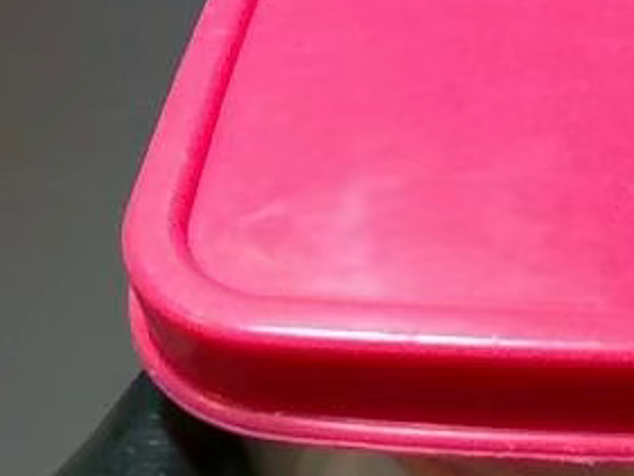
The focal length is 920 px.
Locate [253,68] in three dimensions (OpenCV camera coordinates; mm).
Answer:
(-5, -14, 78)

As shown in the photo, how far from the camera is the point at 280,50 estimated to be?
0.079 meters

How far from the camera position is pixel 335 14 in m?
0.082

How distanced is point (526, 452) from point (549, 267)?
1.2cm

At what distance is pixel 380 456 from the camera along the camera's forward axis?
7.2 centimetres

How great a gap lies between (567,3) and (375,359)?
42 millimetres

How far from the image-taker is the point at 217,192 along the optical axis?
0.068m

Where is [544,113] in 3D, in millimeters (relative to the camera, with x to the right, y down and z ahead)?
(18, -10, 71)

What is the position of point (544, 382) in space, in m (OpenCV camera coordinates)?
(0.014, 0.009, 0.056)

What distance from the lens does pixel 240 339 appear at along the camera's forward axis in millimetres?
58

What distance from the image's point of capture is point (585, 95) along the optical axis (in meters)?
0.072

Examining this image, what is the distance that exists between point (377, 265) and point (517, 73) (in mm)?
24

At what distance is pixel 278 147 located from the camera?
2.77 inches

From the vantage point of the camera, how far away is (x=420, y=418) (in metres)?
0.060

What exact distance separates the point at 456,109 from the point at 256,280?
0.90 inches

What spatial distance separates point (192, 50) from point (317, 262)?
0.027m

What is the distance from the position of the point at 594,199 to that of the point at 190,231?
2.9 centimetres

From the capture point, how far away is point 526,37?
0.255ft
